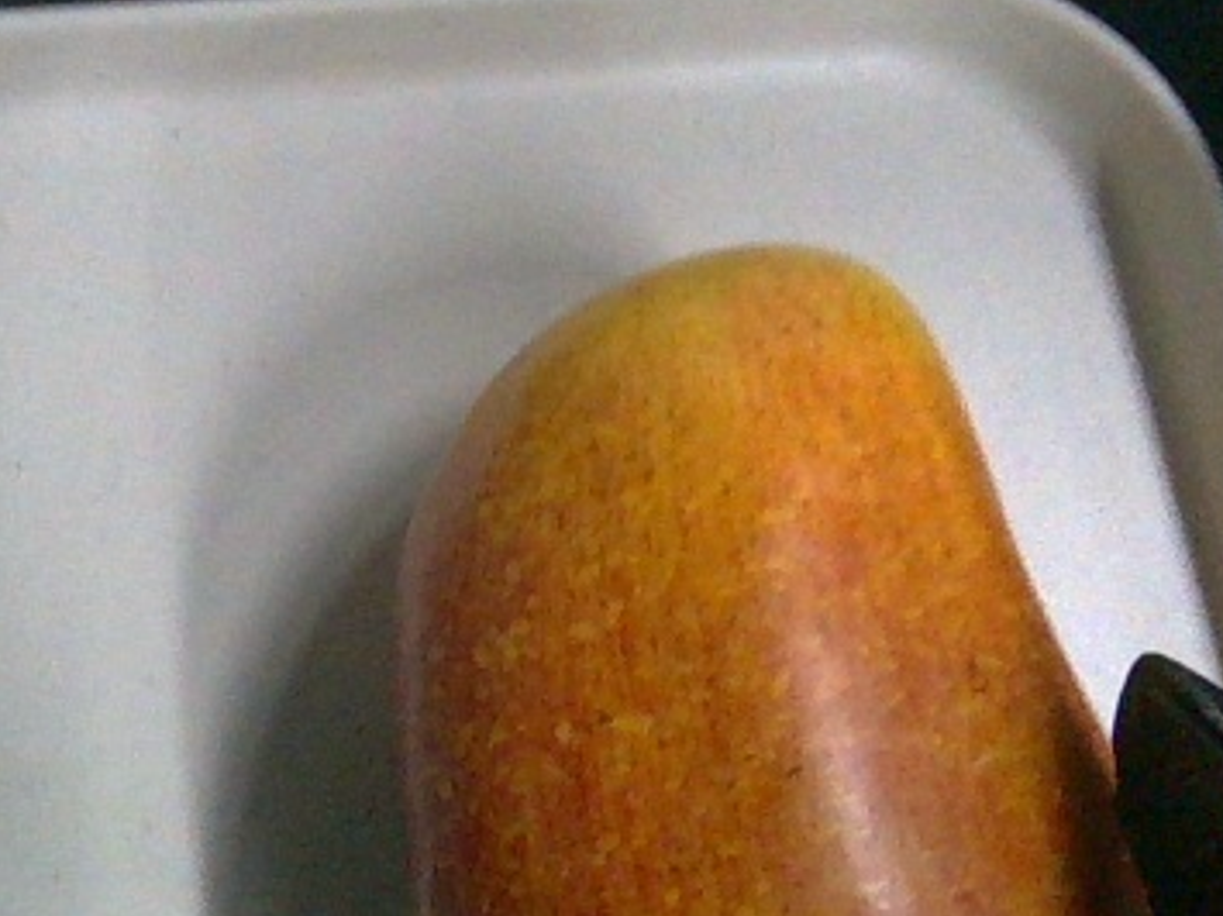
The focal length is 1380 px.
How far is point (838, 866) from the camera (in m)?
0.090
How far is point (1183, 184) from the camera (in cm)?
16.1
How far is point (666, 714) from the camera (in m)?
0.094
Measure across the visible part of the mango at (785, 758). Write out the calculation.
Physical size ~ 5.1 cm
Opposite edges: (412, 796), (1098, 727)
Size in pixels = sqrt((1098 - 412)**2 + (796 - 727)**2) = 689 px
